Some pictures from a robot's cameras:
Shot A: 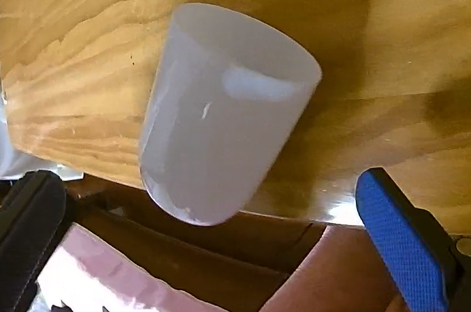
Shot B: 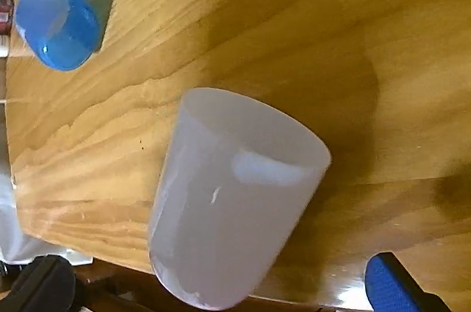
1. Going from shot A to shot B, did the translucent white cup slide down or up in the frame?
down
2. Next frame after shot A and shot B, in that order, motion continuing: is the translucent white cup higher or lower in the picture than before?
lower
